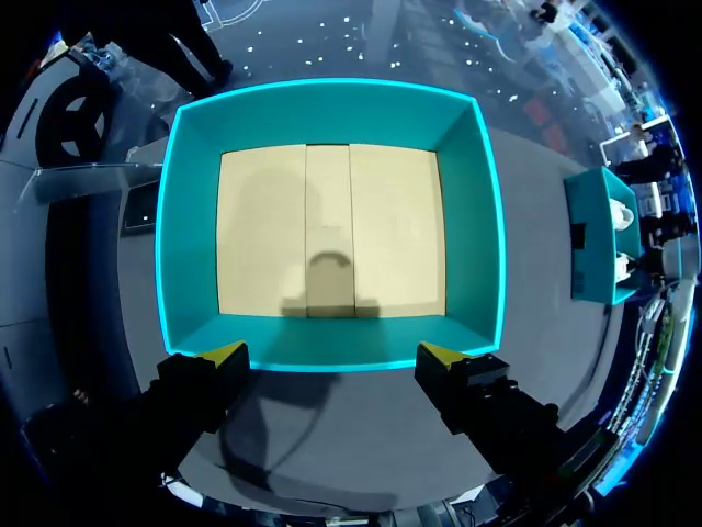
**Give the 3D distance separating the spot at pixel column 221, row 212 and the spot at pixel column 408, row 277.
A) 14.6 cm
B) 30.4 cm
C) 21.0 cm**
B) 30.4 cm

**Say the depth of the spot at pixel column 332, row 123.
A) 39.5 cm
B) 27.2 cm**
B) 27.2 cm

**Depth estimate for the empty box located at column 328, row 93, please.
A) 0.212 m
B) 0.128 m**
A) 0.212 m

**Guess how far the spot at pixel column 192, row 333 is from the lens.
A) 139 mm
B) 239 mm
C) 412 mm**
B) 239 mm

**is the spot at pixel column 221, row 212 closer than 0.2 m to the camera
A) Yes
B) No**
B) No

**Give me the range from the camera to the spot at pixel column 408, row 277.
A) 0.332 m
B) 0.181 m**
A) 0.332 m

